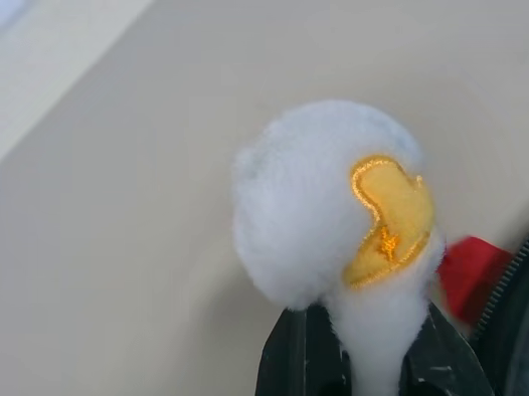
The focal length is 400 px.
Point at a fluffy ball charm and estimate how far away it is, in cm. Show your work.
Pixel: (334, 226)
Edge pixels: (287, 306), (433, 210)
Size in the image = sqrt((433 - 287)^2 + (306 - 210)^2) = 175 px
Real size ≈ 3.3 cm
Distance from the camera = focal length * real size / size in the image = 400 * 3.3 / 175 = 7.5 cm
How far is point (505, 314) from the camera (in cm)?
10.9
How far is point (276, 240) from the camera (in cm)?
7.0
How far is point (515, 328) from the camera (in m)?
0.107
